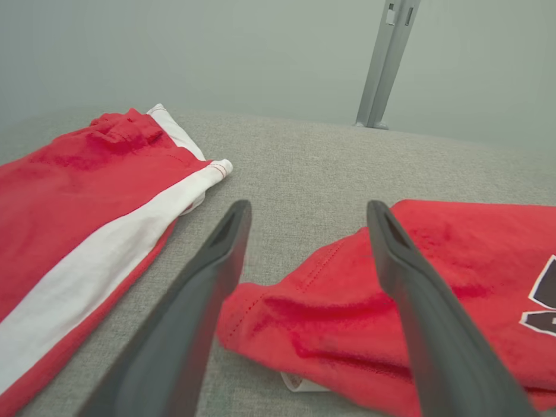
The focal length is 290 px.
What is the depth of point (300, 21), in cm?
60.5
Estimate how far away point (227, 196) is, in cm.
25.0
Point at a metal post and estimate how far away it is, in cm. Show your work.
Pixel: (383, 67)
Edge pixels: (372, 53), (400, 60)
Size in pixels = √((400 - 372)² + (60 - 53)²) = 29 px
True size ≈ 6.8 cm
Depth = focal length × true size / size in pixels = 290 × 6.8 / 29 = 68.0 cm
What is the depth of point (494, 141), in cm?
79.7
